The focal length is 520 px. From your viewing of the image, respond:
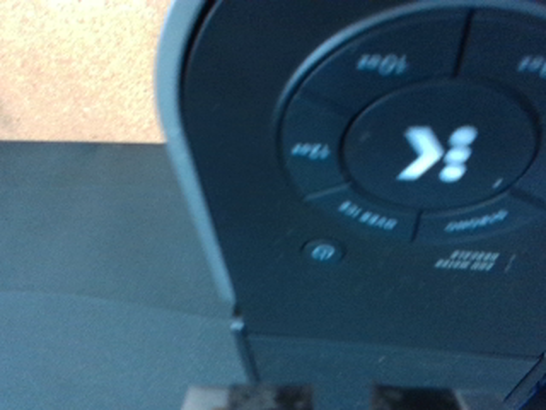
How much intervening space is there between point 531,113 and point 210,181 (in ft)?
0.24

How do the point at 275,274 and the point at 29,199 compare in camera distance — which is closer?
the point at 275,274

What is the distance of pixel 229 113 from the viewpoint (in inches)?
4.32

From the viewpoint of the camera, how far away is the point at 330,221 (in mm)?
135

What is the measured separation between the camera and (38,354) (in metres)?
0.44

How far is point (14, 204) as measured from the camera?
55.1 centimetres

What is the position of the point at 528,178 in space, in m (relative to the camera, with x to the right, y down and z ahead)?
(0.053, -0.005, 0.113)

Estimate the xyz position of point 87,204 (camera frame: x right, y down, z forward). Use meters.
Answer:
(-0.200, 0.000, 0.542)

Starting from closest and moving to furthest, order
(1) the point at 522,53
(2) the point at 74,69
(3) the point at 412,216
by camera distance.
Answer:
(1) the point at 522,53
(3) the point at 412,216
(2) the point at 74,69

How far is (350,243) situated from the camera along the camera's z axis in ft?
0.47

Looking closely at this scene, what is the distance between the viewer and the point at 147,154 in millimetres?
581

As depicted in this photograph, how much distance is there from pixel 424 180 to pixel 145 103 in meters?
0.47

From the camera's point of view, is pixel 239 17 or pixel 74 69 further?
pixel 74 69

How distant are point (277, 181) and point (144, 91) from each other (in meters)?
0.44

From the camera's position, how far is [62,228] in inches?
20.68

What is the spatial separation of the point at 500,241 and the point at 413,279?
0.096ft

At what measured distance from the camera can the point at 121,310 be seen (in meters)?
0.46

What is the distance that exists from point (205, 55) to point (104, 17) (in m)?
0.42

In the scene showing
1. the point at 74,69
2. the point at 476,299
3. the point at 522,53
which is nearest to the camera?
the point at 522,53

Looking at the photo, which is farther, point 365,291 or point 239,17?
point 365,291

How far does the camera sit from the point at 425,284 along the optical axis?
0.510ft

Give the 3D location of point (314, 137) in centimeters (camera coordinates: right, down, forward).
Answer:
(0.7, -1.4, 11.1)

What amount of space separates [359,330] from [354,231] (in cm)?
6.4
